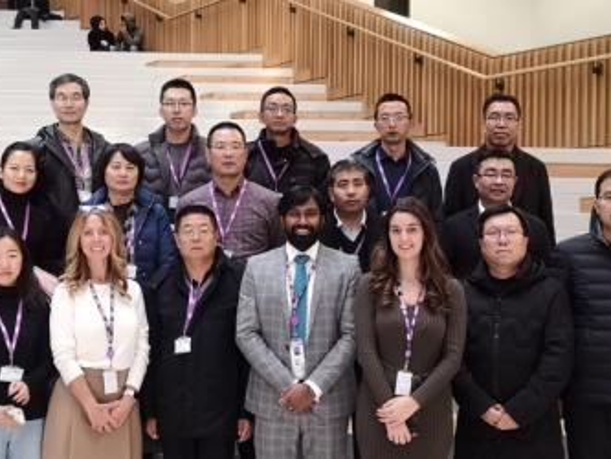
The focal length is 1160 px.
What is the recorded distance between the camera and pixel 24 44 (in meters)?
13.7

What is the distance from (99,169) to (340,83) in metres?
6.69

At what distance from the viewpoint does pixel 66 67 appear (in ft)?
36.2

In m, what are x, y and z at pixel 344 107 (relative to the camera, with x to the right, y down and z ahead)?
(0.34, -1.09, 10.35)

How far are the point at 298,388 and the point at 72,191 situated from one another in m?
1.51

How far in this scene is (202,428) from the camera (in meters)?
3.78

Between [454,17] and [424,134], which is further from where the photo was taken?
[454,17]

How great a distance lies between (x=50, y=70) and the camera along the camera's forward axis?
10.8m

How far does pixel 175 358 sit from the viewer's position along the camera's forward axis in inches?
150

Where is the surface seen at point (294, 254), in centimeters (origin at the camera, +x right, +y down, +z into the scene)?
(-4, 8, 391)

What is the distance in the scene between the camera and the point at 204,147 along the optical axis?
4.97 m

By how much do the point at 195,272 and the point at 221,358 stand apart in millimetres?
305

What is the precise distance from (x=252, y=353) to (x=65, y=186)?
1.34 m

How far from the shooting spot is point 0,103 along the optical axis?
941cm

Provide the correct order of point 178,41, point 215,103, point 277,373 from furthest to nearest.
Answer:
1. point 178,41
2. point 215,103
3. point 277,373

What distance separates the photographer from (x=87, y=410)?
365 cm

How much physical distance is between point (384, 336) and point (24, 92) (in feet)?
22.8

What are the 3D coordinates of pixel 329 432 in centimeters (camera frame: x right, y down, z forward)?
(8, 66, 376)

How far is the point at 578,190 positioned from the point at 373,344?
13.1 feet

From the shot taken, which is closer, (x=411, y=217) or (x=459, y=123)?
(x=411, y=217)

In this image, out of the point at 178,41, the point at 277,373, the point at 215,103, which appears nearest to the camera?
the point at 277,373

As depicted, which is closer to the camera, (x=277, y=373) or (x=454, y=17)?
(x=277, y=373)

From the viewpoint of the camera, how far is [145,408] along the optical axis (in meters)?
3.86
